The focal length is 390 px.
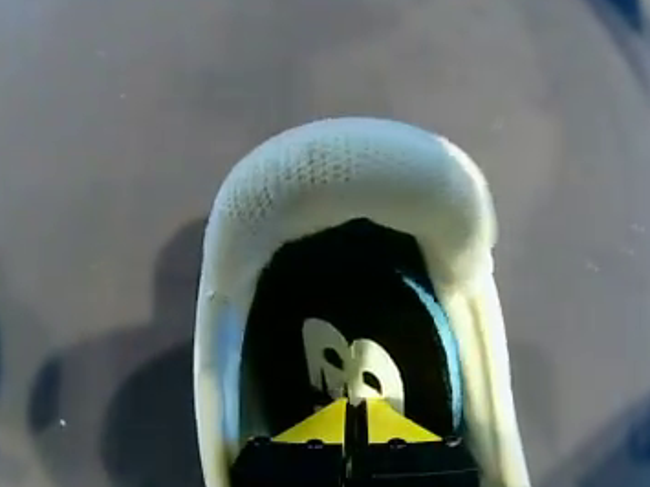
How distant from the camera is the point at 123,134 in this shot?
0.17 m

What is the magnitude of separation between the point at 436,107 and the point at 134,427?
0.694 ft

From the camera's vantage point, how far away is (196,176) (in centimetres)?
16.6

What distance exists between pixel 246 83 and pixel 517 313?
0.17m

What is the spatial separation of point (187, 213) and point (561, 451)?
0.742 ft

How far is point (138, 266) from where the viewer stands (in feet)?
0.52

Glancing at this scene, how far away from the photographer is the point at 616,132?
0.19 meters

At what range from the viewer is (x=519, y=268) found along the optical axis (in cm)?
17.2

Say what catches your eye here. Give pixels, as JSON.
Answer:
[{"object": "shoe", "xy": [341, 162]}]

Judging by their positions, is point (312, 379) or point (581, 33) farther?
point (581, 33)

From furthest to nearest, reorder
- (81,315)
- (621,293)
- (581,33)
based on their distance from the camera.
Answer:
(581,33), (621,293), (81,315)

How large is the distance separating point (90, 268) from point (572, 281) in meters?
0.24

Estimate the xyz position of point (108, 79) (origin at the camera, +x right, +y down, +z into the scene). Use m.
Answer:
(-0.116, -0.086, 0.170)

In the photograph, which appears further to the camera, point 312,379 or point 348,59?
point 348,59

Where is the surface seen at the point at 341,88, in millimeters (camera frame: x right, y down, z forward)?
(7, -76, 179)

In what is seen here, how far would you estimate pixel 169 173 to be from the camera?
0.542 feet

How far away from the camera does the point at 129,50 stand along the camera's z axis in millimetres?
173

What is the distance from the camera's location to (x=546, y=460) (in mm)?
158
